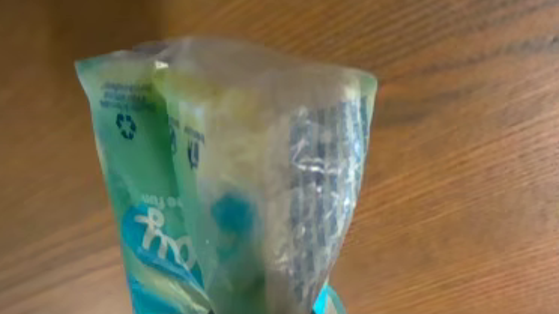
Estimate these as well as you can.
I want to know how far the spot at pixel <400, 122> is from the camera. Reply in plain English.

Close to 18 centimeters.

how far is the spot at pixel <401, 138> from the spot at pixel <51, 229> in real life
Reply in plain English.

18 centimeters or so.

Say whether the spot at pixel <401, 138> is located less than 11 centimeters from the camera that shot this.

Nope.

Tell which is farther away: the spot at pixel <18, 119> or the spot at pixel <549, 36>. Reply in plain English.

I think the spot at pixel <18, 119>.

From where this photo was taken, how far away is the spot at pixel <51, 229>? Reply in plain English.

I'd estimate 24 centimeters.

